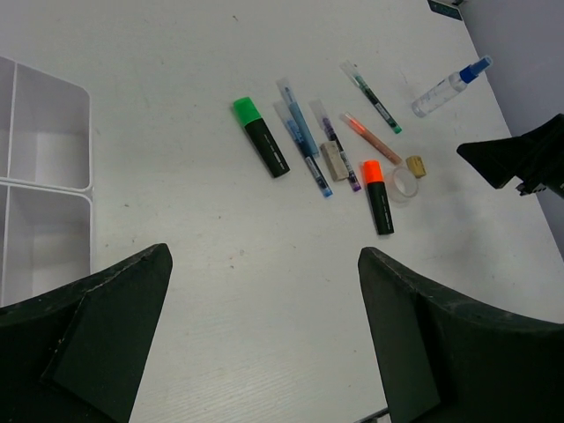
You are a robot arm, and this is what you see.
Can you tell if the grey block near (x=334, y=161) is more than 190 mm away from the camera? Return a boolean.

True

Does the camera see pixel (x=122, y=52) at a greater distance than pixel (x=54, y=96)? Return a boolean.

True

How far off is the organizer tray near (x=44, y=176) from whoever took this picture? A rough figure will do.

Roughly 314 mm

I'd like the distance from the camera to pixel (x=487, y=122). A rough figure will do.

Roughly 691 mm

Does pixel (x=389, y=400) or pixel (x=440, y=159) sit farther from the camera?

Pixel (x=440, y=159)

